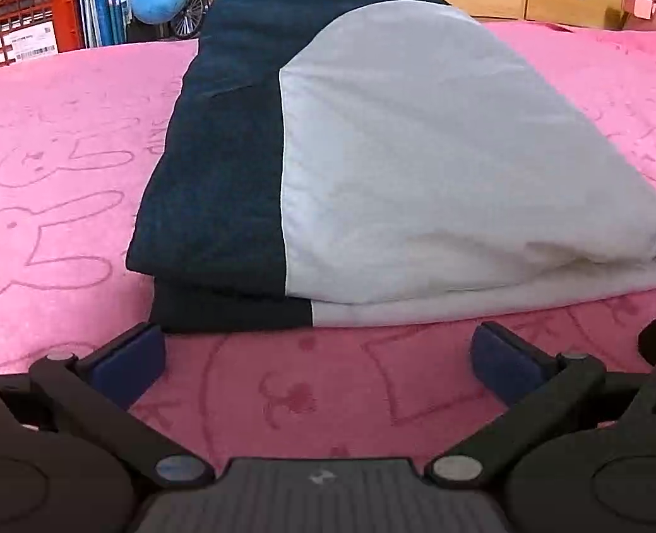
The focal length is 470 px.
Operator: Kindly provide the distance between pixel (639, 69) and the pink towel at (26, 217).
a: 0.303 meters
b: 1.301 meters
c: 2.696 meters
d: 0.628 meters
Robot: d
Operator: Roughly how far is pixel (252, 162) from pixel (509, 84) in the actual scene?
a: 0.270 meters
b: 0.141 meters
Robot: b
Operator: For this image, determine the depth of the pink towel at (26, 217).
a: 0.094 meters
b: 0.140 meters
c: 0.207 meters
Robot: c
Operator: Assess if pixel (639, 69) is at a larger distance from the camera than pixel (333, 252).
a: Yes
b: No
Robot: a
